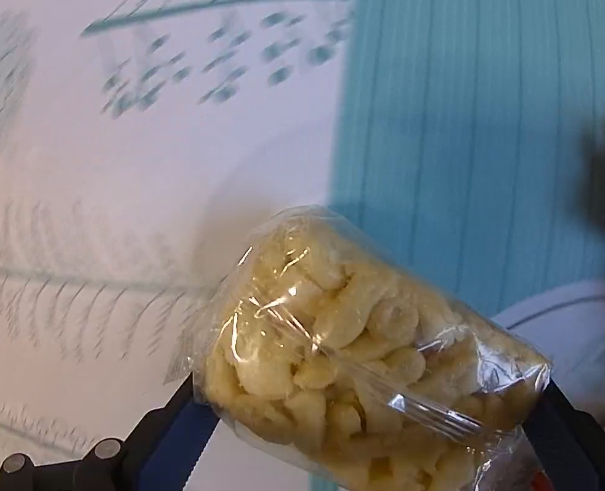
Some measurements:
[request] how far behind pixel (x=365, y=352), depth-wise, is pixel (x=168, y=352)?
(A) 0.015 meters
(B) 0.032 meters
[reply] (B)
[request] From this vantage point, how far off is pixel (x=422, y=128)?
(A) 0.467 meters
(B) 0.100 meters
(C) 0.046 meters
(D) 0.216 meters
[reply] (B)
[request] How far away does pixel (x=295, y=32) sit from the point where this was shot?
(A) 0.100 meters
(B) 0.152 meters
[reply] (A)
